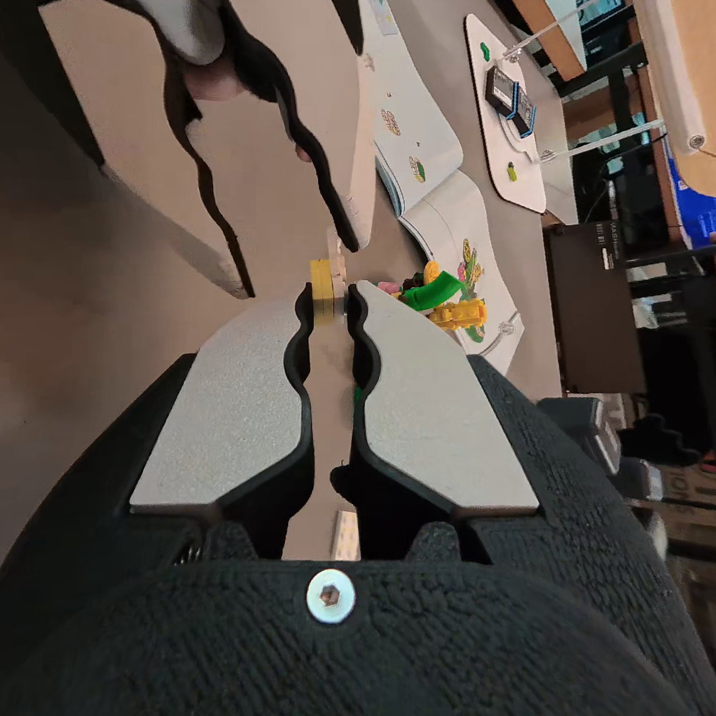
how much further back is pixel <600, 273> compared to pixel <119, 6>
20.4 inches
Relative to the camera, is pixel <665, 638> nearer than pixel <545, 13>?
yes
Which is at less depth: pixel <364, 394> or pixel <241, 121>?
pixel <364, 394>
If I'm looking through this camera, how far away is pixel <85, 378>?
5.9 inches
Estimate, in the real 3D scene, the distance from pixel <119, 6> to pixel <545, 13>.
26.8 inches
